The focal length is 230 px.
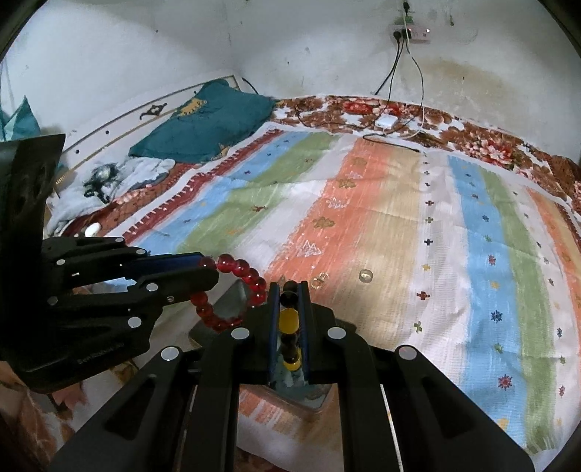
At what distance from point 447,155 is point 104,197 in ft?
3.58

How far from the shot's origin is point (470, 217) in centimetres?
36.0

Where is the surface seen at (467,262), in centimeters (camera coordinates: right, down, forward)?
(29.2, 4.4, 29.1)

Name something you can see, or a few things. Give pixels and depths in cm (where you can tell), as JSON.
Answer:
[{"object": "bracelet", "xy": [233, 290]}, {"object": "teal pillow", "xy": [207, 119], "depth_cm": 74.6}]

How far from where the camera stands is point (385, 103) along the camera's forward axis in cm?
85.4

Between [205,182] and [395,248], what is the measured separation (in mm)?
482

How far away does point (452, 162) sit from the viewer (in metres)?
0.55

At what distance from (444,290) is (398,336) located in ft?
0.35

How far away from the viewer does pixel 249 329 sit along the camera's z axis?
85mm

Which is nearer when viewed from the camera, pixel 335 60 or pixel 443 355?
pixel 443 355

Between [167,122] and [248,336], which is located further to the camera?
[167,122]

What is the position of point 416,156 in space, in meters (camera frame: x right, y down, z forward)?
(0.383, -0.243, 0.586)

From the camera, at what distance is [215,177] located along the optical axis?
0.57m

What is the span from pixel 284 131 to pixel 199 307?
81.6 cm

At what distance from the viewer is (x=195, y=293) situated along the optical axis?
13.4cm

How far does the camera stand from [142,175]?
2.003ft

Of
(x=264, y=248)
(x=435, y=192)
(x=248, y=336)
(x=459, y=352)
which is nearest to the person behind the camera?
(x=248, y=336)

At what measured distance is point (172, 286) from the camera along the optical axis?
11.8cm
